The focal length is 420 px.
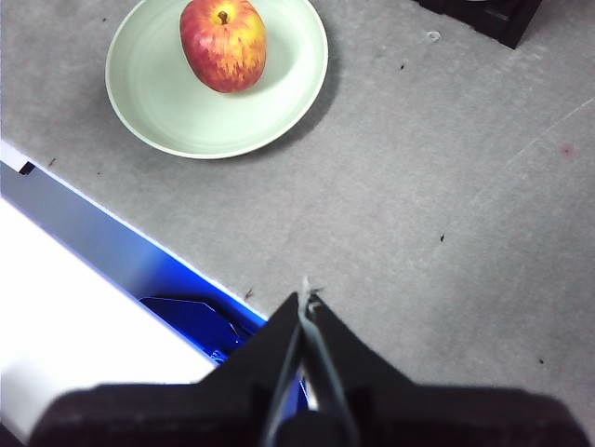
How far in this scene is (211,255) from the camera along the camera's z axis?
1.140 ft

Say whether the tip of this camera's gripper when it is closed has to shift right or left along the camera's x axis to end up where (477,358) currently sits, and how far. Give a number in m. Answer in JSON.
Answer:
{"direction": "right", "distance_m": 0.128}

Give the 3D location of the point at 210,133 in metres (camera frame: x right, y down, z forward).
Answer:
(-0.085, -0.079, 0.376)

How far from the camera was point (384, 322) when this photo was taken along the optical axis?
1.066 feet

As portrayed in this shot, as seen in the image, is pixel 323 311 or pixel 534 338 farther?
pixel 534 338

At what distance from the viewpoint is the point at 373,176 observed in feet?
1.183

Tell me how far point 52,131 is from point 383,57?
1.034ft

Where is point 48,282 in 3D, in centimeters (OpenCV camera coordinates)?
(-21.0, 4.9, 34.5)

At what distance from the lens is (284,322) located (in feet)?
0.348

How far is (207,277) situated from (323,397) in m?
0.262

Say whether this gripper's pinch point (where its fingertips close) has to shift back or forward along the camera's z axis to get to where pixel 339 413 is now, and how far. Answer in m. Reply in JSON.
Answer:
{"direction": "back", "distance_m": 0.056}

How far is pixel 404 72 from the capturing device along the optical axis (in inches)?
15.31

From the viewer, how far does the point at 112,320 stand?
0.334 metres

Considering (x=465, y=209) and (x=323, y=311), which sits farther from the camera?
(x=465, y=209)

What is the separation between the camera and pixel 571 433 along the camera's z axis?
5.5 cm

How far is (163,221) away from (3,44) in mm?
266

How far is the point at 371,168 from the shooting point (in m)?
0.363

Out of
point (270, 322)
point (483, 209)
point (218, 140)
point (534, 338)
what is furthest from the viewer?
point (218, 140)

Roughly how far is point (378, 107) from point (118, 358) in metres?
0.302

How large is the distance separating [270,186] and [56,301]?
0.196 metres

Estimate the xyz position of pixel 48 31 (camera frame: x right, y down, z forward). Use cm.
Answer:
(-25.9, -19.3, 42.5)

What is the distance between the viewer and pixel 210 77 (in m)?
0.351

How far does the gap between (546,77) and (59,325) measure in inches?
18.29

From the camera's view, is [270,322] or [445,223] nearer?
[270,322]

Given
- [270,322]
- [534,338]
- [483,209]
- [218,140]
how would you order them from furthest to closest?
[218,140] > [483,209] > [534,338] > [270,322]

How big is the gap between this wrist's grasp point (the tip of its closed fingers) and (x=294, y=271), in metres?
0.207

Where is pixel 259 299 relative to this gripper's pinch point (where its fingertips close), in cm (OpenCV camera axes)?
(-3.6, 3.6, 20.1)
